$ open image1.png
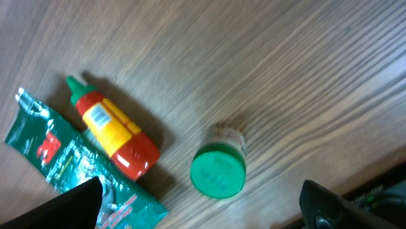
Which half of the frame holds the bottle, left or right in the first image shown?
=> Left.
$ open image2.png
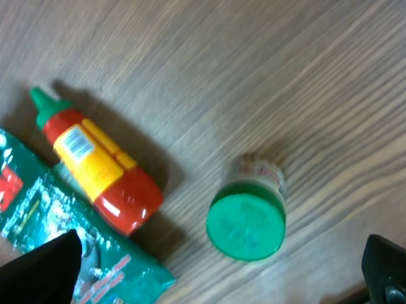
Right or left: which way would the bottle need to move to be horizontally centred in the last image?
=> Right.
